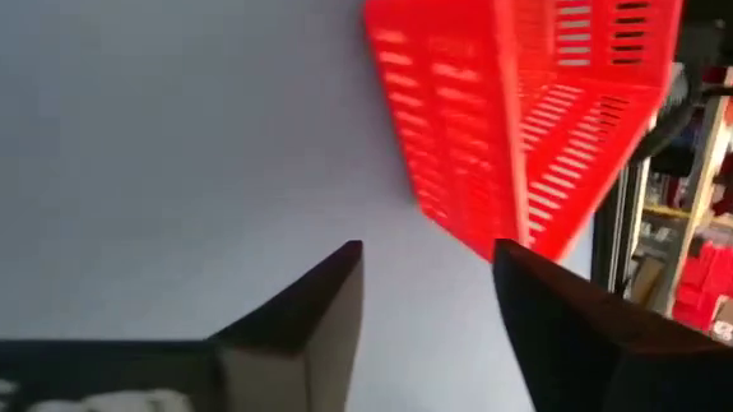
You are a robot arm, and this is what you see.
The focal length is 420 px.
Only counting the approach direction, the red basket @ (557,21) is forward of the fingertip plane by 150 millimeters.
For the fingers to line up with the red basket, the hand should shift 82 millimeters to the right.
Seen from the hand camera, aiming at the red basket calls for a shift up.
